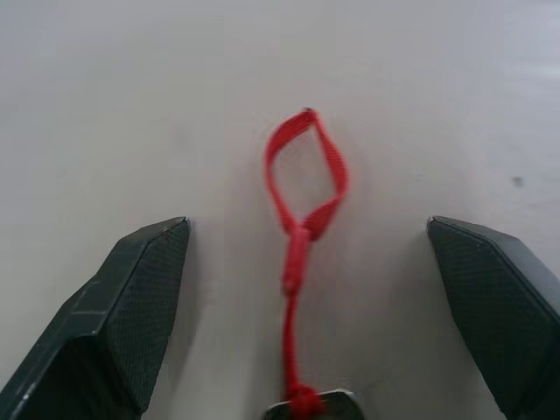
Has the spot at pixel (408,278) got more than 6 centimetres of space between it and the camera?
yes
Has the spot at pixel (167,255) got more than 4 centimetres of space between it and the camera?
yes
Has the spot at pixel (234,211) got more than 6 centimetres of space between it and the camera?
yes
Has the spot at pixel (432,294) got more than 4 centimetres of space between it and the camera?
yes
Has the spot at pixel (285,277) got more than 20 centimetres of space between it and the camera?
no
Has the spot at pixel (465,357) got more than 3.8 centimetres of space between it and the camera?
yes
